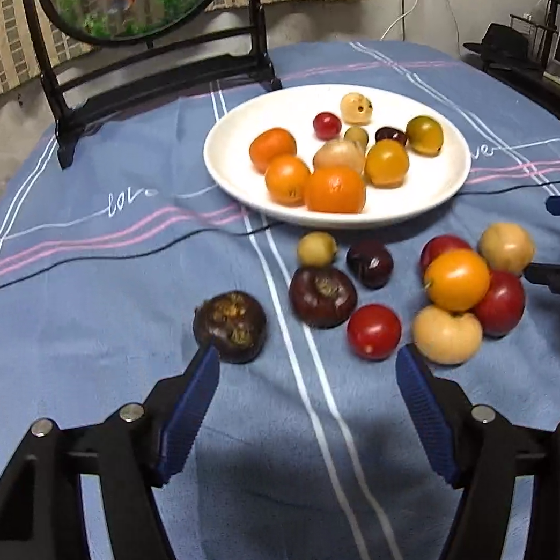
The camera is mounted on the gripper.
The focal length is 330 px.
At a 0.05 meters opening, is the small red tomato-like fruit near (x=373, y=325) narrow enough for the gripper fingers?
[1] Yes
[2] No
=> 1
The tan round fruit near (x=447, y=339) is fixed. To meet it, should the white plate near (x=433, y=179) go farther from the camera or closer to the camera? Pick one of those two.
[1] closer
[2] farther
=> 1
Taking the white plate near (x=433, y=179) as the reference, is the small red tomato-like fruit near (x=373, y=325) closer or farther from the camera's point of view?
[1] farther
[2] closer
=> 2
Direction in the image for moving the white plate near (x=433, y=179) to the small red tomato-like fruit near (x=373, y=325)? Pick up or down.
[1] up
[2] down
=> 2
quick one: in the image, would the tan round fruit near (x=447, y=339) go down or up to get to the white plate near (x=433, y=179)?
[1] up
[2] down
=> 1
